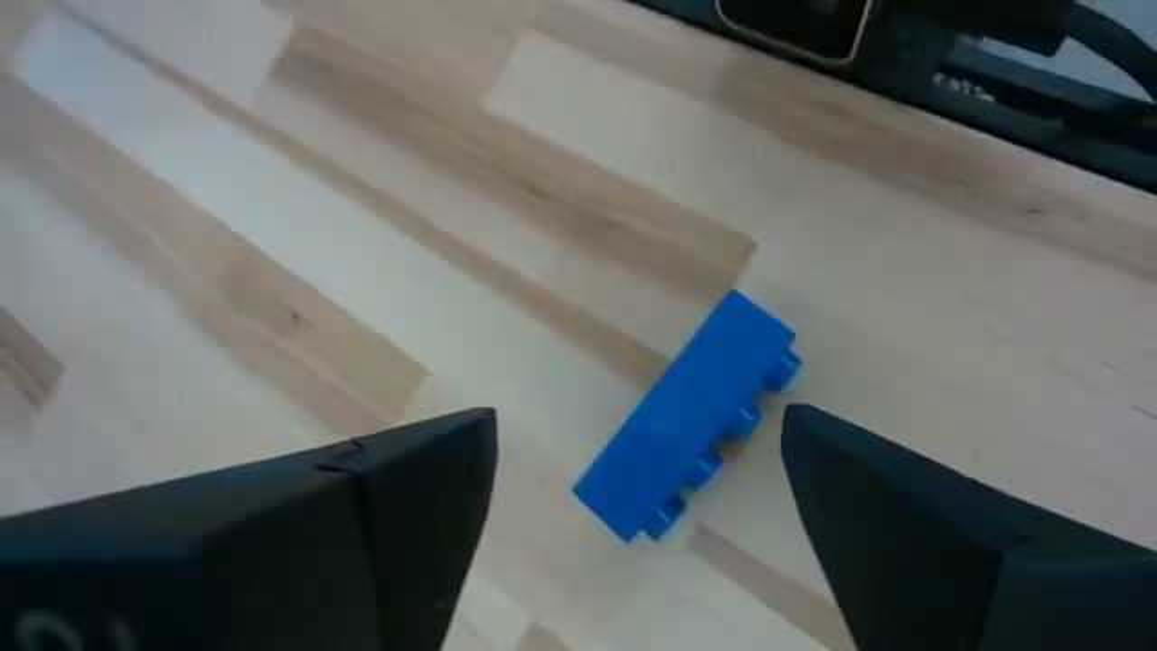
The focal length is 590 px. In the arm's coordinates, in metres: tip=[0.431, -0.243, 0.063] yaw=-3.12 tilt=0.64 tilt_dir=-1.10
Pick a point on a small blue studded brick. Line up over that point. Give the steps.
Small blue studded brick: pixel (693, 422)
Going straight down, the gripper lands at: (674, 440)
Offset right in the image ≈ 0.005 m
Offset up in the image ≈ 0.005 m
Image right, in the arm's axes = (cos(yaw), sin(yaw)) = (cos(-3.12), sin(-3.12)) = (-1.000, -0.022)
Image up, in the arm's axes = (-sin(yaw), cos(yaw)) = (0.022, -1.000)
Move = offset right * image right + offset up * image up = 0.005 * (-1.000, -0.022) + 0.005 * (0.022, -1.000) = (-0.005, -0.005) m
New position = tip + move = (0.431, -0.243) + (-0.005, -0.005) = (0.426, -0.248) m
Distance to move = sqrt((-0.005)^2 + (-0.005)^2) = 0.007 m
Lined up before the move (within 0.02 m)? 0.007 < 0.02, so yes
